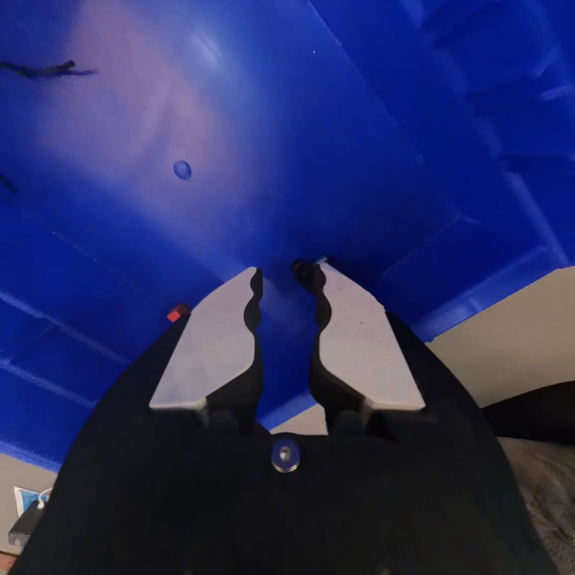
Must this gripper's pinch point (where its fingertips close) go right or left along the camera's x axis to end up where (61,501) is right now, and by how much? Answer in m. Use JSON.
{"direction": "left", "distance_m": 0.044}

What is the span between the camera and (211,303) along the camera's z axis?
97 millimetres

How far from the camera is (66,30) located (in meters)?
0.108

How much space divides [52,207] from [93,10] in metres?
0.103

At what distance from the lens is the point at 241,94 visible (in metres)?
0.116

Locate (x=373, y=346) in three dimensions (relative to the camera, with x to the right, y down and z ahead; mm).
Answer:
(28, 19, 78)

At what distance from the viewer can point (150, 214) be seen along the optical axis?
148 millimetres

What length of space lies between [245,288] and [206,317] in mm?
22

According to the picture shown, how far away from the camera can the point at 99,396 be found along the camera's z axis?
0.127 m

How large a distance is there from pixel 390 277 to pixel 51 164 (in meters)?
0.209

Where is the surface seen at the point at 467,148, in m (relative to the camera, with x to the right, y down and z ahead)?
(0.069, -0.053, 0.092)

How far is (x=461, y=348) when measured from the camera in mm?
191

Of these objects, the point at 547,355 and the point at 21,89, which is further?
the point at 547,355

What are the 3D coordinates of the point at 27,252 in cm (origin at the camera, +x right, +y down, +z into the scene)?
(-15.1, -2.0, 14.0)

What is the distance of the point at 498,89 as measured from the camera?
0.064 m

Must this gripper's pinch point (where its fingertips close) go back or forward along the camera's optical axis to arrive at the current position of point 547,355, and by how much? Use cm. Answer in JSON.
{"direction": "forward", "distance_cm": 4.6}

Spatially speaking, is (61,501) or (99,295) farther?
(99,295)

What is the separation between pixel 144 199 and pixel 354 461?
0.162 meters

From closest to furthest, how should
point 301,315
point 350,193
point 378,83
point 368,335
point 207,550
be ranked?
point 207,550 < point 368,335 < point 378,83 < point 350,193 < point 301,315

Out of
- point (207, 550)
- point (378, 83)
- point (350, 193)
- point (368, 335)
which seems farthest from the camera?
point (350, 193)

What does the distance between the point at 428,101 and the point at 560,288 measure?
6.37 inches

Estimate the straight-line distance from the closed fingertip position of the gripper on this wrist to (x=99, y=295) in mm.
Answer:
123

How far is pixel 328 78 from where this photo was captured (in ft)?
0.366

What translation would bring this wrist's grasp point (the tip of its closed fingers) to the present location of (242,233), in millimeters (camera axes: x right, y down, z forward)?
(-29, -23, 8)

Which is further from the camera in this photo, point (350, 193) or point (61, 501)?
point (350, 193)

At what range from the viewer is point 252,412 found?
123mm

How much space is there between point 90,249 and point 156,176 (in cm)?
7.4
